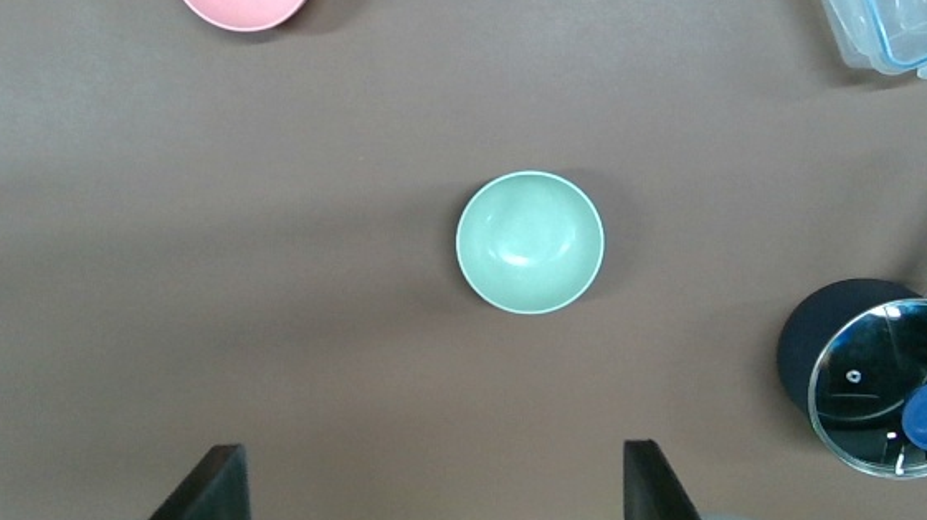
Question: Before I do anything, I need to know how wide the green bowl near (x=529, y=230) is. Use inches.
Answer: About 5.5 inches.

